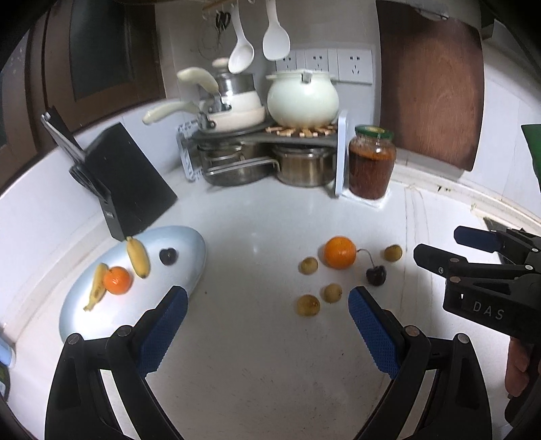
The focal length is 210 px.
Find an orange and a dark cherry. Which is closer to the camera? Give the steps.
Orange: at (340, 251), depth ≈ 26.2 cm
Dark cherry: at (376, 275), depth ≈ 23.8 cm
Comparison: 23.8 < 26.2
Closer to the camera: dark cherry
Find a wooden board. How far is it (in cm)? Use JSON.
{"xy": [412, 78], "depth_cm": 28.0}
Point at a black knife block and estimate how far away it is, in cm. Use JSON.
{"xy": [138, 194], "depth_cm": 36.0}
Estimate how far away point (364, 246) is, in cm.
30.6
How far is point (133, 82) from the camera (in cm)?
37.2
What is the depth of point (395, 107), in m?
0.347
